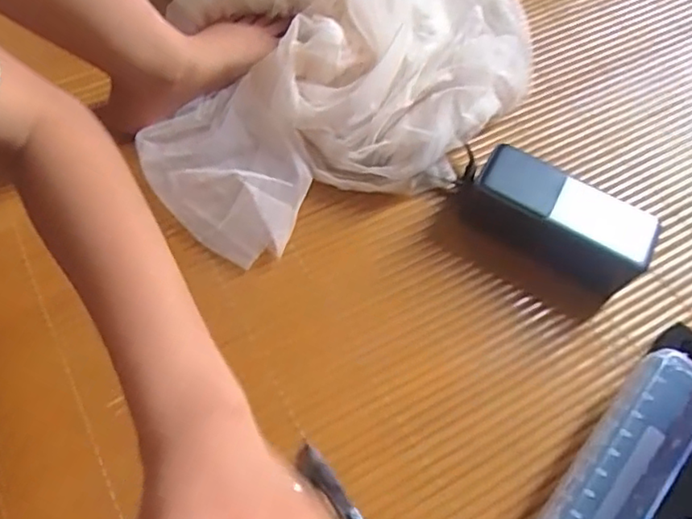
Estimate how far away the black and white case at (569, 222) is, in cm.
45.2
